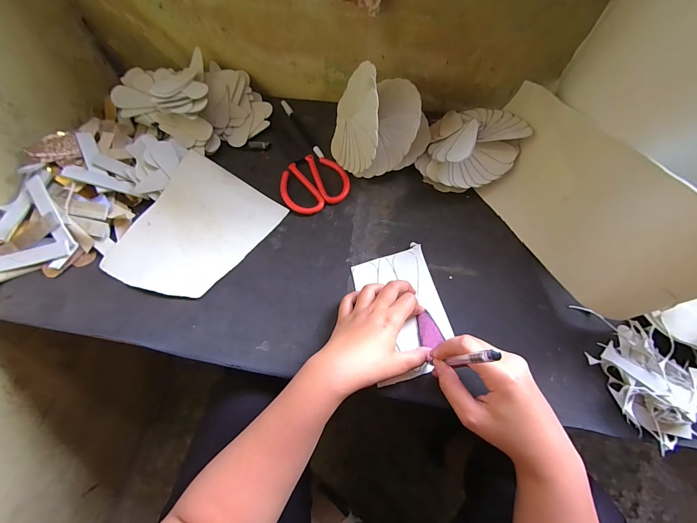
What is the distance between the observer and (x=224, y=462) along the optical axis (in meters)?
0.283

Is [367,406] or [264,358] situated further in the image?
[367,406]

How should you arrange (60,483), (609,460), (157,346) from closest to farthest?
(157,346) → (60,483) → (609,460)

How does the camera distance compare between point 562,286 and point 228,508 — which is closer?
point 228,508

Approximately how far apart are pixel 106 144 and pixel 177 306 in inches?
11.47

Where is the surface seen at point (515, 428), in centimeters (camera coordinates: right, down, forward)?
(13.4, 13.3, 23.9)

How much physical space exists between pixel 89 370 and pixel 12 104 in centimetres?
45.2

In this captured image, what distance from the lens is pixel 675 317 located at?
1.101ft

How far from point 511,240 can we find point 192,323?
420 millimetres

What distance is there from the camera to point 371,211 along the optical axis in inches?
17.01

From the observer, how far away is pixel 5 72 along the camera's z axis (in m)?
0.390

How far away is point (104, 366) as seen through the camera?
59.9 centimetres

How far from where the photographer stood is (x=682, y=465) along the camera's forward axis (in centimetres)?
64.8

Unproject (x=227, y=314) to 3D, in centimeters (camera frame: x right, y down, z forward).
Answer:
(-14.6, 6.3, 36.2)

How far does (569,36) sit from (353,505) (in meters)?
0.895

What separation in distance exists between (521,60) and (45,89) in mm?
687

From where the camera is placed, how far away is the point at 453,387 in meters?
0.272

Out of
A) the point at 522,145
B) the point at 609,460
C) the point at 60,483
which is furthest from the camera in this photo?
the point at 609,460

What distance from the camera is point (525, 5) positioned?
36.3cm

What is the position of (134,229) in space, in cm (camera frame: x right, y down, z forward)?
(-29.5, -4.4, 41.2)

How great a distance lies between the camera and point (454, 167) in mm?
418

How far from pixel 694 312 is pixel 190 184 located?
645 millimetres

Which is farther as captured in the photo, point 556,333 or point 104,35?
point 104,35
